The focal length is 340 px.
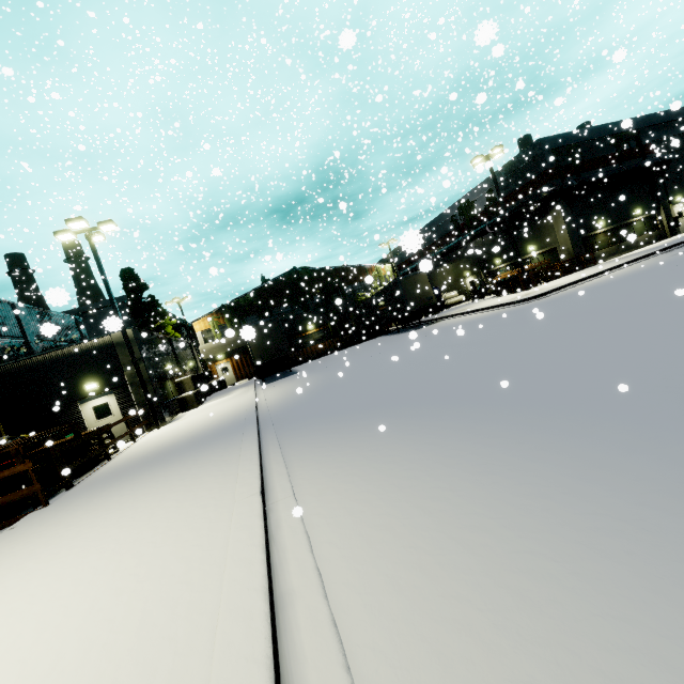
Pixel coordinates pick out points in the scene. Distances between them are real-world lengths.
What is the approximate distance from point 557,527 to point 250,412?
10141 millimetres

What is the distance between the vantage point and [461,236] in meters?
37.7

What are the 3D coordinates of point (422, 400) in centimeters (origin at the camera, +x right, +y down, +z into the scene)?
(170, 123, 722)

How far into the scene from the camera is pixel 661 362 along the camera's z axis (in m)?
5.04

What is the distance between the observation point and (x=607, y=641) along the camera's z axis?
5.84ft

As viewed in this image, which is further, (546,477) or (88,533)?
(88,533)

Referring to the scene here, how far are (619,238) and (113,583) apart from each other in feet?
126

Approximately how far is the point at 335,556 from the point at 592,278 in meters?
22.5

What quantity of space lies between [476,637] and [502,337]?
10.5 m

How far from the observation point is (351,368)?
654 inches

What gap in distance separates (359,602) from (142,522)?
12.7ft

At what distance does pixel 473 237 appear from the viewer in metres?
35.6

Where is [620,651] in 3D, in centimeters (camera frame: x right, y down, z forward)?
(140, 156, 172)

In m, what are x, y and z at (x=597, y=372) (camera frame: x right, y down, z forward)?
(4.10, 0.49, 5.48)

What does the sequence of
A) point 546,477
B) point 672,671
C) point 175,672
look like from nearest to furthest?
point 672,671, point 175,672, point 546,477

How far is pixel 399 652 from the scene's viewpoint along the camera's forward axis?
2.09 metres

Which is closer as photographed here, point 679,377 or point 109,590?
point 109,590

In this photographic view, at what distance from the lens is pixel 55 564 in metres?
4.46

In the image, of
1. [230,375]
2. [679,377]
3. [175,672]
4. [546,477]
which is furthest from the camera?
[230,375]

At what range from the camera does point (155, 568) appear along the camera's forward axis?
11.5ft

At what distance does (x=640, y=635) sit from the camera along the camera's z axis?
5.79ft

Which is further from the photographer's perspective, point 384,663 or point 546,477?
point 546,477

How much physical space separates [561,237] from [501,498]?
103 feet
